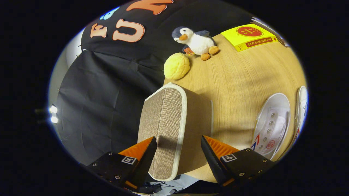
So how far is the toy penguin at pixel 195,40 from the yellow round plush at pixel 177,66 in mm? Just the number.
168
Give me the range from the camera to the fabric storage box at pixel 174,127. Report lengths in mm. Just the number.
162
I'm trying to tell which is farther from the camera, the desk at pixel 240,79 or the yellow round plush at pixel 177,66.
yellow round plush
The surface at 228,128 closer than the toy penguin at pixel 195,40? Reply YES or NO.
YES
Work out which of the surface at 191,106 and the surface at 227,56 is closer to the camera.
surface at 191,106
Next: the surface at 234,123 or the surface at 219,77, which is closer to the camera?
surface at 234,123
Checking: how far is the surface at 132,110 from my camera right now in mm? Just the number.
843
